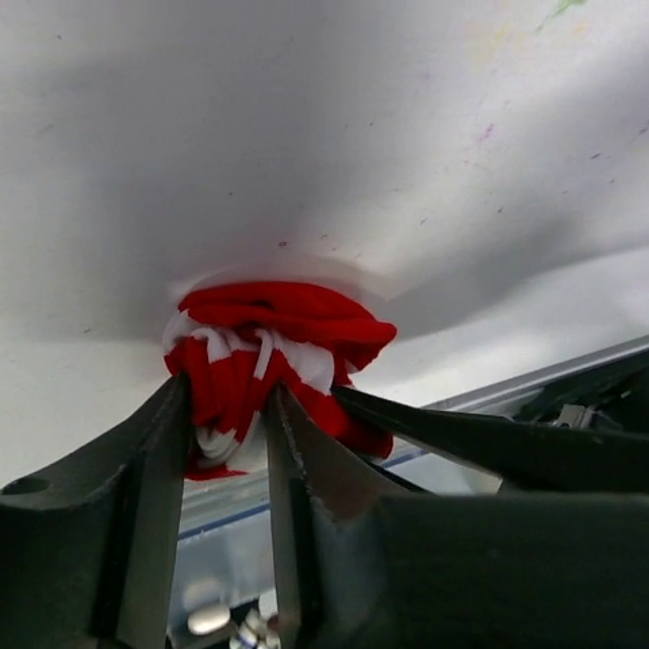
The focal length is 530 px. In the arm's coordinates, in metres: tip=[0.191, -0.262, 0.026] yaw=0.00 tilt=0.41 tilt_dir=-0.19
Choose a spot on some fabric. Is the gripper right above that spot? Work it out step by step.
Fabric: pixel (242, 338)
Going straight down, the gripper lands at: (229, 390)
Gap right in the picture ≈ 0.007 m
Gap up in the picture ≈ 0.010 m
Picture right, in the arm's axes = (cos(yaw), sin(yaw)) = (cos(0.00), sin(0.00)) = (1.000, 0.000)
Picture up, in the arm's axes = (-sin(yaw), cos(yaw)) = (0.000, 1.000)
Move = gap right × picture right + gap up × picture up = 0.007 × (1.000, 0.000) + 0.010 × (0.000, 1.000) = (0.007, 0.010) m
Target = tip + move = (0.191, -0.262) + (0.007, 0.010) = (0.198, -0.252) m
Length of the move = √(0.007² + 0.010²) = 0.012 m
Lined up (within 0.02 m)? 0.012 < 0.02, so yes
